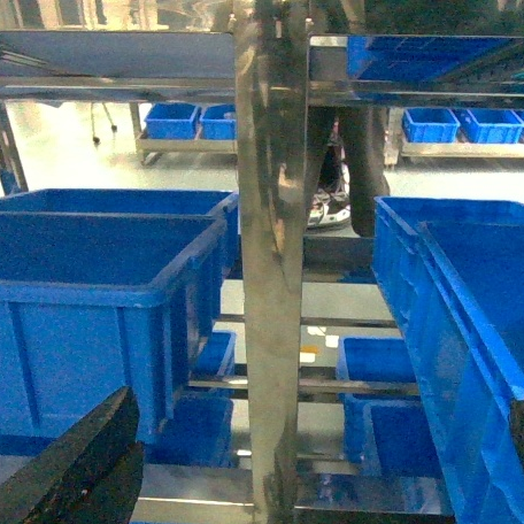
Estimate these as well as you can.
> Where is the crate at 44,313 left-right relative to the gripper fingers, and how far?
9.1 inches to the left
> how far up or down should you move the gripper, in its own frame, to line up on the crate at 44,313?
6.4 inches down
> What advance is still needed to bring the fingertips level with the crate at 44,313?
10.9 inches
